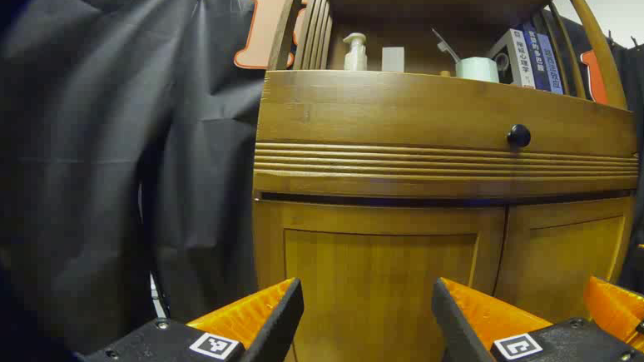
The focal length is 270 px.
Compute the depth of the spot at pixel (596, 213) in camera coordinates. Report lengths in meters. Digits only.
0.203
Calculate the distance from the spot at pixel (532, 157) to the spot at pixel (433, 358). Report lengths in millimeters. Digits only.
306
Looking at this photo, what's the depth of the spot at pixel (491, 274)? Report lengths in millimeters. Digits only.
232
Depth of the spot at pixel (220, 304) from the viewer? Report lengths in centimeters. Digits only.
66.0
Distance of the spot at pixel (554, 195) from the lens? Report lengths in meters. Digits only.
0.207
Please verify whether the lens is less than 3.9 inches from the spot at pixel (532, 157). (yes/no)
no
